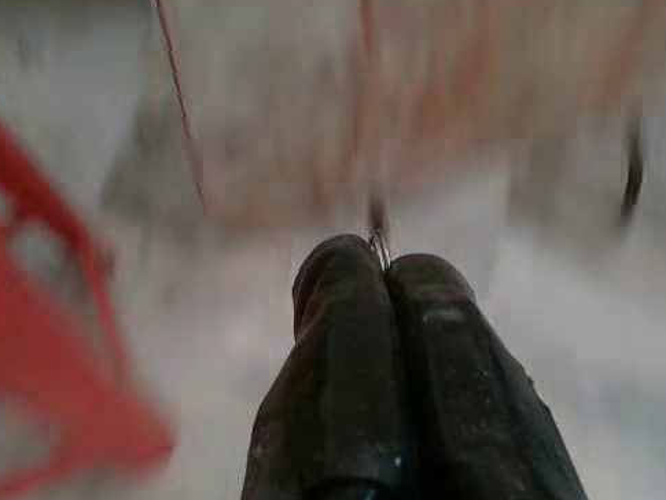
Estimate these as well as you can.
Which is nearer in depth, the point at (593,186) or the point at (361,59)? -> point at (361,59)
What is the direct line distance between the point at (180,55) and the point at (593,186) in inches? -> 31
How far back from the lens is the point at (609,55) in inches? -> 21
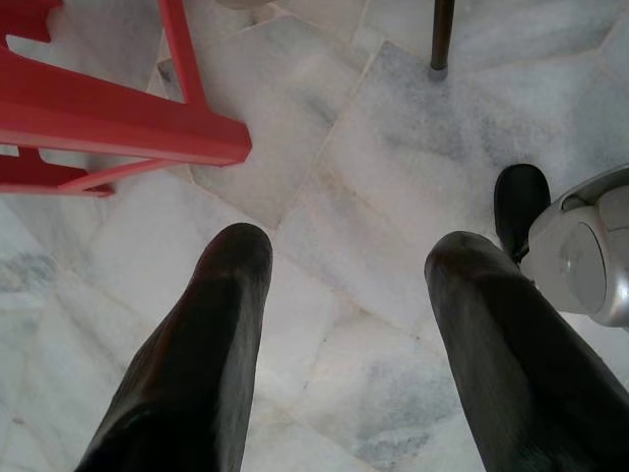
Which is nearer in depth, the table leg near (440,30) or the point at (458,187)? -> table leg near (440,30)
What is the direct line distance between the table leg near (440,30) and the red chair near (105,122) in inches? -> 15
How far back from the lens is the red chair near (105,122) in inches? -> 16
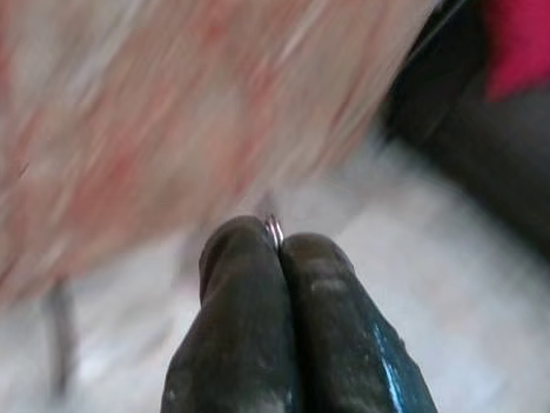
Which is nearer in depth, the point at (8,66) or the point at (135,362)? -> point at (8,66)
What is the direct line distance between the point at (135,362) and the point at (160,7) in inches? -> 23
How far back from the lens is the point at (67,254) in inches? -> 21
